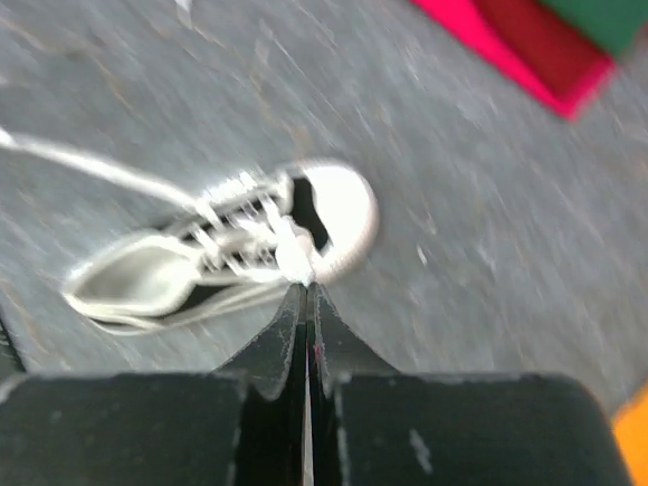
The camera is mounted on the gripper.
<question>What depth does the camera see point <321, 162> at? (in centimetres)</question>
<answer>38.9 cm</answer>
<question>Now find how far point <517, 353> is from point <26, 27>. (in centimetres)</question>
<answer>53.7 cm</answer>
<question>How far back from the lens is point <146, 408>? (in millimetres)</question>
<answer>33 mm</answer>
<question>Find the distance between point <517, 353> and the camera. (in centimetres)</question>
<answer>38.0 cm</answer>
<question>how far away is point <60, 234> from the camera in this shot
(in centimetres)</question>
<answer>38.2 cm</answer>
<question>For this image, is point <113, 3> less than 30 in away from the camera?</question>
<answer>Yes</answer>
